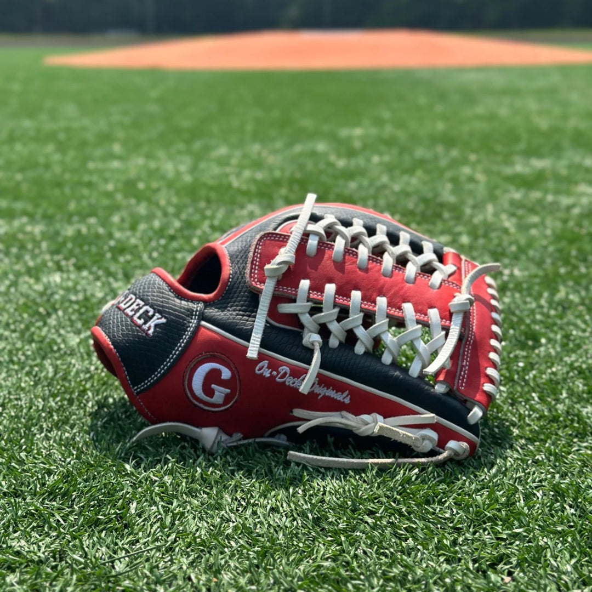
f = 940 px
In reality, the baseball glove at pixel (313, 339) is 8 in wide.
At full length, the dangling lace end at pixel (276, 274) measures close to 5 in.
Physically, the baseball glove at pixel (313, 339) is about 12 in in length.
Relative to the camera, the dangling lace end at pixel (276, 274) sits at a depth of 27 in.
The depth of the baseball glove at pixel (313, 339) is 27 in.
